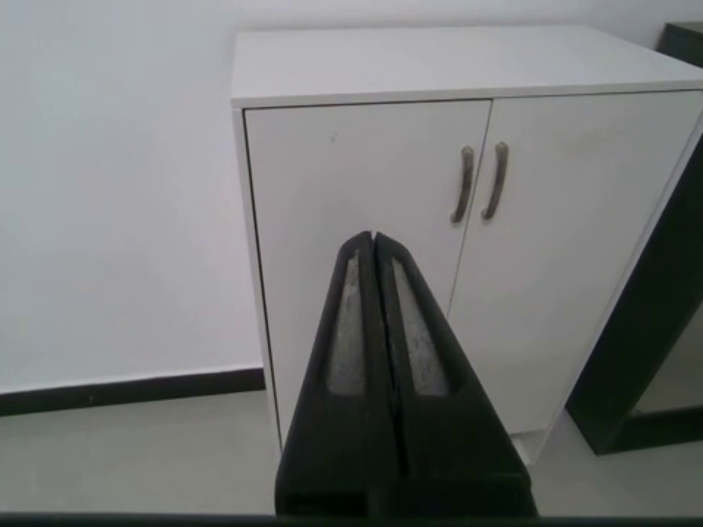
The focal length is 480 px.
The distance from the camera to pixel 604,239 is 59.9 cm.
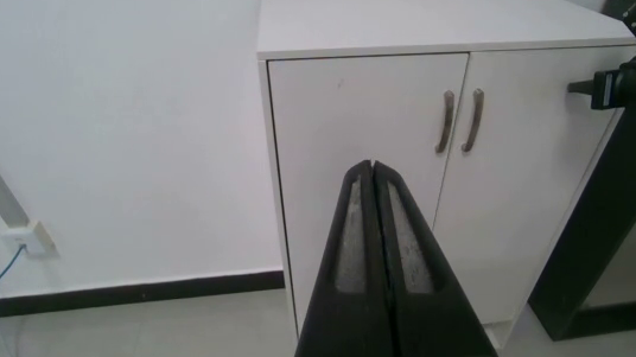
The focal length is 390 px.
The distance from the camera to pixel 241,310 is 101.0 cm.
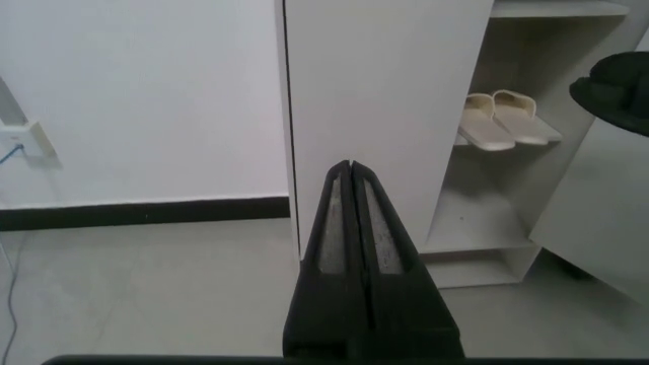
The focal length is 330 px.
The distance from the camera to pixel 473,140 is 54.4 cm.
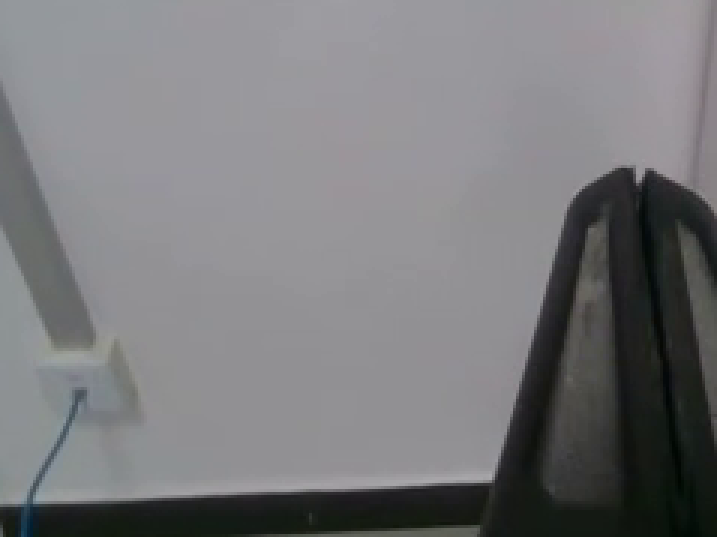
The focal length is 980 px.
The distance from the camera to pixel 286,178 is 83.5 cm.
